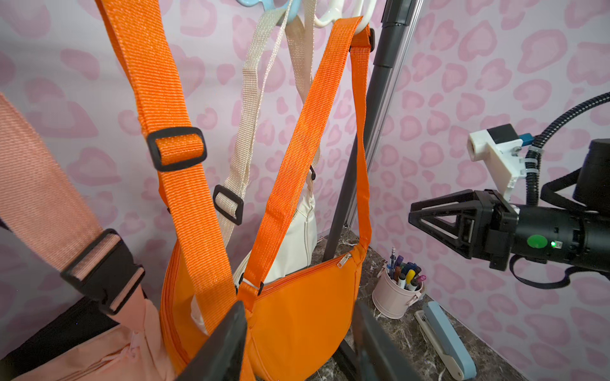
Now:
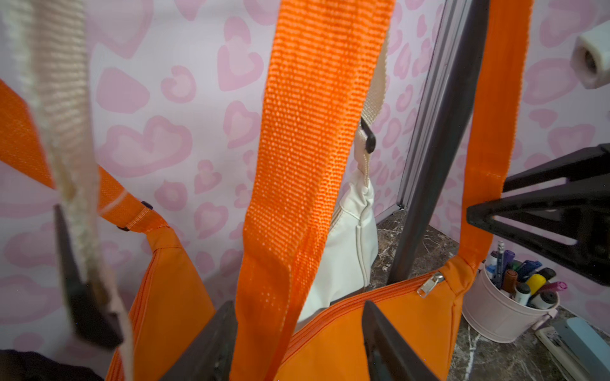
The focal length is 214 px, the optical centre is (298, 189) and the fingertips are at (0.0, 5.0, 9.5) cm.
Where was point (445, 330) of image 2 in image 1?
[351, 286]
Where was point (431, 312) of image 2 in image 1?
[343, 276]
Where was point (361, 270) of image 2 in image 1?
[305, 252]
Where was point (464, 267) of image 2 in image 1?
[361, 248]
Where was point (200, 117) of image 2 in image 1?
[215, 139]
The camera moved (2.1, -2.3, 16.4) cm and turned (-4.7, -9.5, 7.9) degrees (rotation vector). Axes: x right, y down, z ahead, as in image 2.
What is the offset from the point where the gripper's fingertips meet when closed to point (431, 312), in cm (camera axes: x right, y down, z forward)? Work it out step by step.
Same point in image 1: (343, 276)
Lens distortion: small
Without the rotation = (343, 276) rotated by (4.7, 9.5, -7.9) degrees = (391, 251)
Disparity in y = 251 - 312 = -61 px
Pixels from centre = 251 - 189 = 62 px
Depth = (focal length · move down - pixels from centre · move ahead) / disparity = (214 · (-2.3) - 62 · 16.4) / (-61) = (-492.2 - 1016.8) / (-61) = -1509 / (-61) = 24.7 cm
Right of the camera ≈ 15.4 cm
Down from the camera ≈ 13.3 cm
Offset = (right, down, depth) - fingertips = (15.4, 13.3, 24.7) - (0.0, 5.0, 9.5) = (15.4, 8.3, 15.2) cm
Between the fingers? no
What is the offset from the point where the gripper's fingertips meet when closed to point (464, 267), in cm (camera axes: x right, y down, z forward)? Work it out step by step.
Same point in image 1: (361, 248)
Lens distortion: small
Without the rotation = (361, 248) rotated by (4.7, 9.5, -7.9) degrees = (407, 221)
Disparity in x = 407 - 464 = -57 px
Pixels from centre = 407 - 298 = 109 px
Depth = (focal length · move right - pixels from centre · move ahead) / disparity = (214 · 2.1 - 109 · 16.4) / (-57) = (449.4 - 1787.6) / (-57) = -1338.2 / (-57) = 23.5 cm
Right of the camera ≈ 18.3 cm
Down from the camera ≈ 8.0 cm
Offset = (right, down, depth) - fingertips = (18.3, 8.0, 23.5) - (0.0, 5.0, 9.5) = (18.3, 3.0, 14.0) cm
Between the fingers? no
